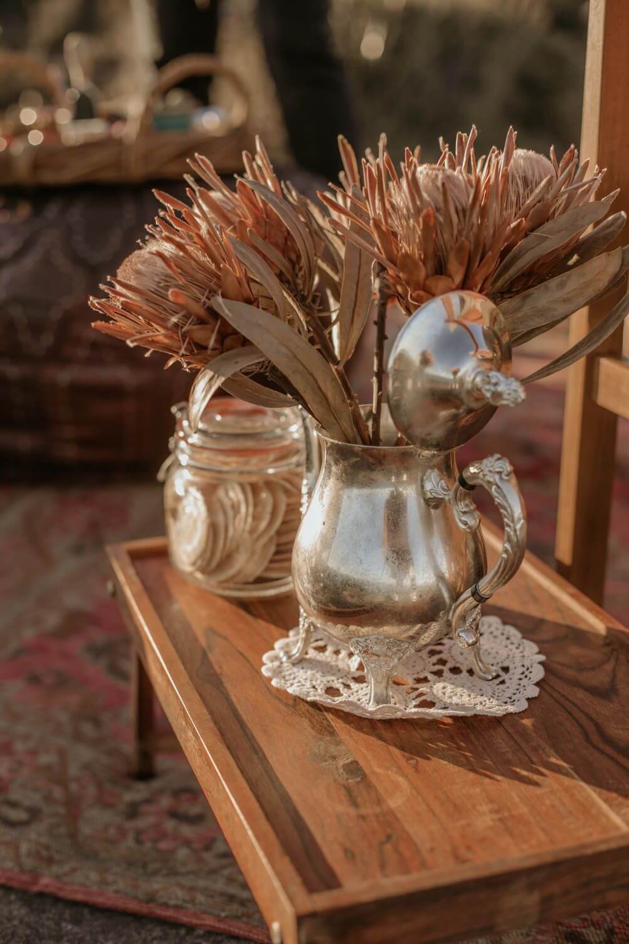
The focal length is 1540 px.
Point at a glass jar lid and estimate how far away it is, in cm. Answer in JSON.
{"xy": [239, 437], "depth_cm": 108.7}
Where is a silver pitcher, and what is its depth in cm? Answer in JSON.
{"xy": [413, 501], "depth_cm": 89.1}
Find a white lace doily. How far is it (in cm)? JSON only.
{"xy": [415, 676], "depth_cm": 96.7}
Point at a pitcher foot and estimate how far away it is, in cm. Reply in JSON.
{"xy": [380, 665], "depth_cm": 91.7}
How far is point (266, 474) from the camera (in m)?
1.086
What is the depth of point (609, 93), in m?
1.046
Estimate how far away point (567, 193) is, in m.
0.872
